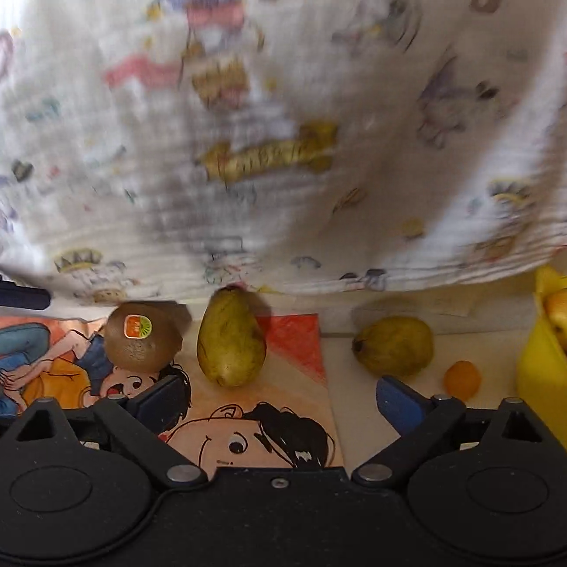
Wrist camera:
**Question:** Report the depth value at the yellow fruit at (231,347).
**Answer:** 23 cm

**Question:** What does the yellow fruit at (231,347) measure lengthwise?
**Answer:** 7 cm

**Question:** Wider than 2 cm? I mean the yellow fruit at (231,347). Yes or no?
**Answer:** yes

